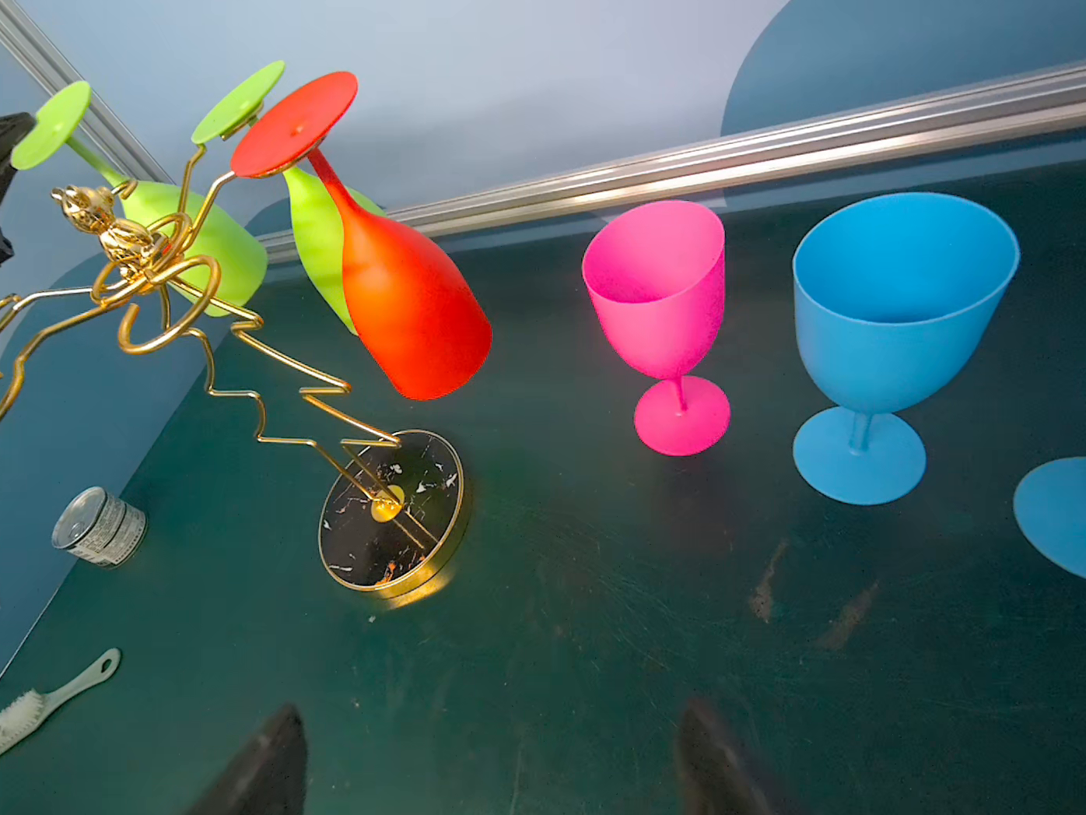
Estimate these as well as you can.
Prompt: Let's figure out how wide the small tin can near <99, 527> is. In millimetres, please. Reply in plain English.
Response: The width of the small tin can near <99, 527> is 93 mm.

